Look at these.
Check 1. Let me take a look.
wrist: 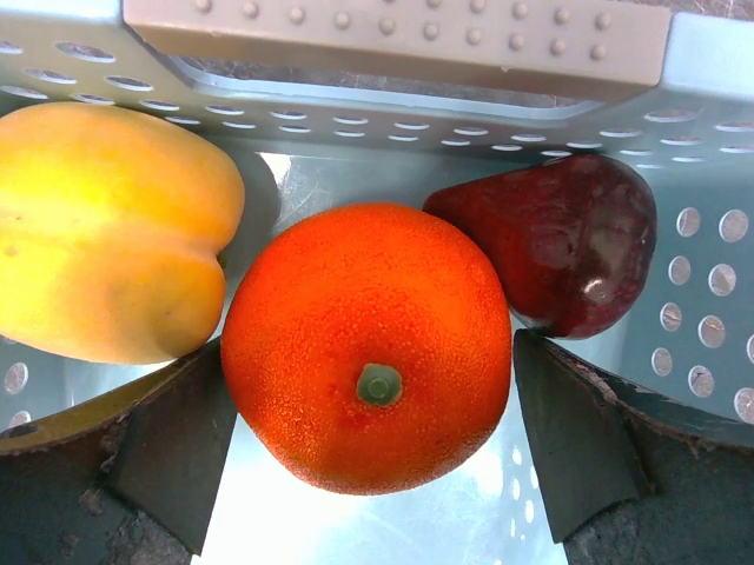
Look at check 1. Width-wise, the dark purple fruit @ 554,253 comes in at 4.3 cm.
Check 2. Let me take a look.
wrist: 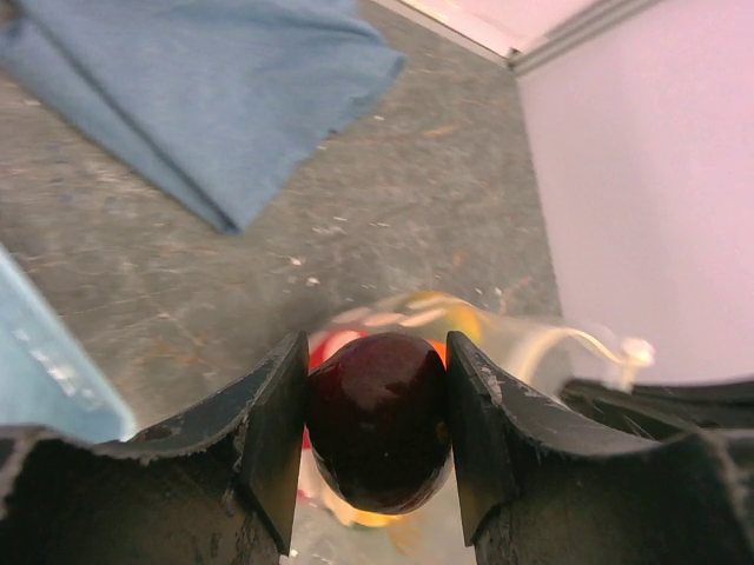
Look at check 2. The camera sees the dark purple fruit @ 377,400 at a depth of 11.7 cm.
